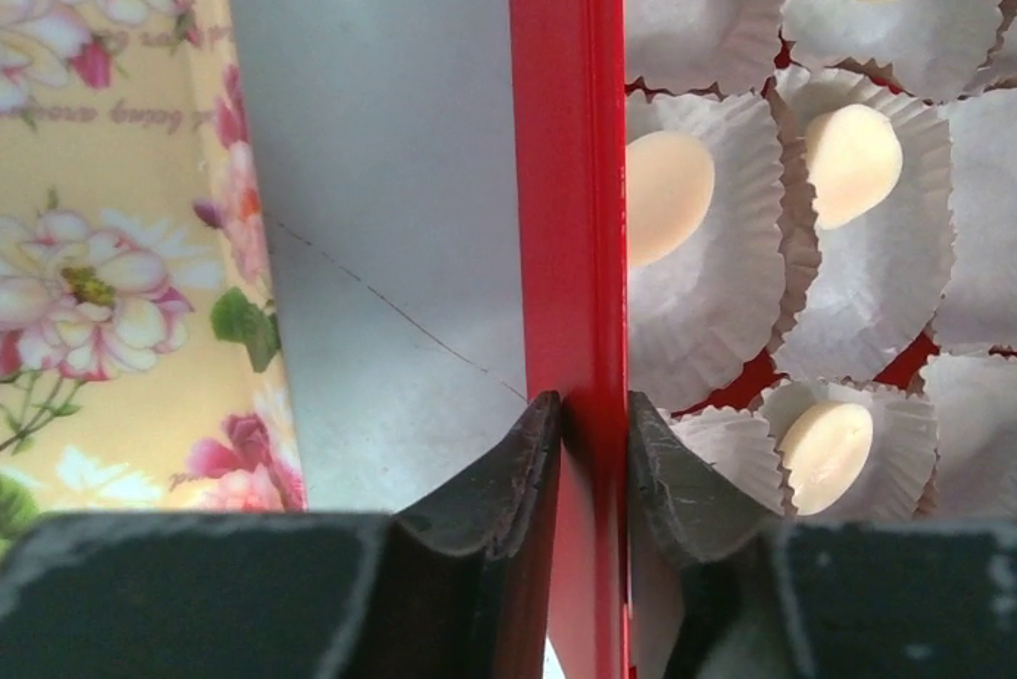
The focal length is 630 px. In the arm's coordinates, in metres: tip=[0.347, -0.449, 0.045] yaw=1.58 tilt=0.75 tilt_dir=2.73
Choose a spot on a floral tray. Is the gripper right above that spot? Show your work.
Floral tray: at (130, 410)
Going straight down, the gripper lands at: (548, 365)
Error right in the image ≈ -0.100 m
Error up in the image ≈ 0.001 m
Image right, in the arm's axes = (cos(yaw), sin(yaw)) = (cos(1.58), sin(1.58)) = (-0.009, 1.000)
Image up, in the arm's axes = (-sin(yaw), cos(yaw)) = (-1.000, -0.009)
Move = error right × image right + error up × image up = -0.100 × (-0.009, 1.000) + 0.001 × (-1.000, -0.009) = (0.000, -0.100) m
New position = tip + move = (0.347, -0.449) + (0.000, -0.100) = (0.347, -0.549) m
Length of the move = √(0.000² + (-0.100)²) = 0.100 m
Lined up (within 0.02 m)? 0.100 ≥ 0.02, so no
